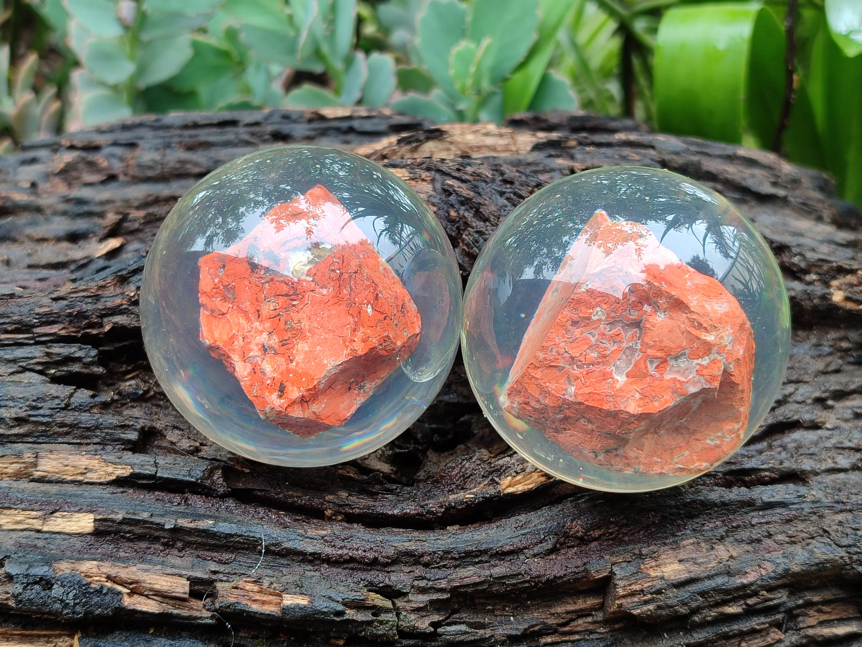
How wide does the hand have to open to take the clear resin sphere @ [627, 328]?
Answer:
About 6.1 cm across.
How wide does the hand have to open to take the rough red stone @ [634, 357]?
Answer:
About 4.3 cm across.
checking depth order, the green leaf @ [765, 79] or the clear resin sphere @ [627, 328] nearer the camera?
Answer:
The closer one is the clear resin sphere.
